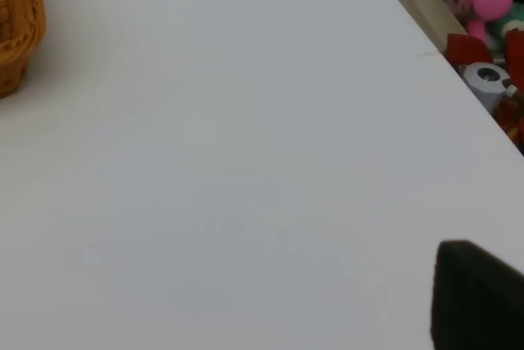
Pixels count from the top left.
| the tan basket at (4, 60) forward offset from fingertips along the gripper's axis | 36.5 centimetres. |
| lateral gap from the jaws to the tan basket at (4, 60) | Left: 13.8 centimetres. |
